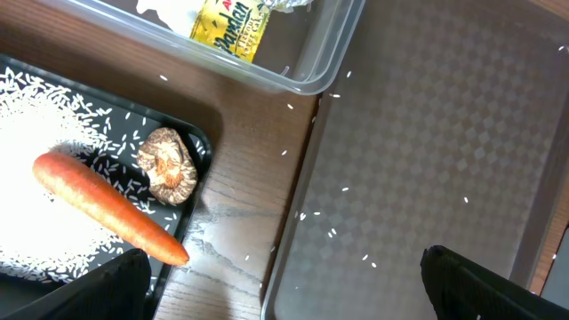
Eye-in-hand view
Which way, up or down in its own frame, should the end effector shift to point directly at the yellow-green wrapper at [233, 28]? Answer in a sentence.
In the tool frame, pointing straight at the yellow-green wrapper at [233, 28] requires the gripper to move up.

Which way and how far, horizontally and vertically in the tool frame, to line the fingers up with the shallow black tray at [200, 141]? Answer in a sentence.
Aligning the claw with the shallow black tray at [200, 141] in gripper coordinates takes 7.6 cm left and 2.6 cm down.

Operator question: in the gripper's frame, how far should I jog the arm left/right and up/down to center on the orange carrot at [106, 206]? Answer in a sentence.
The sideways and vertical offset from the gripper's axis to the orange carrot at [106, 206] is 13.0 cm left and 4.9 cm down.

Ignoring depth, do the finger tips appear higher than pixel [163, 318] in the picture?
Yes.

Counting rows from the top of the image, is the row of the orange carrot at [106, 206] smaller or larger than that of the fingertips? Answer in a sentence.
The row number is smaller for the orange carrot at [106, 206].

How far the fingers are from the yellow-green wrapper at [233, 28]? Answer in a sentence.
Right now, the yellow-green wrapper at [233, 28] is 20.8 cm from the gripper tips.

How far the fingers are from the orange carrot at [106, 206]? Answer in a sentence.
Right now, the orange carrot at [106, 206] is 17.2 cm from the gripper tips.

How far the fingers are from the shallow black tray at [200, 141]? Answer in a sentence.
Right now, the shallow black tray at [200, 141] is 18.5 cm from the gripper tips.

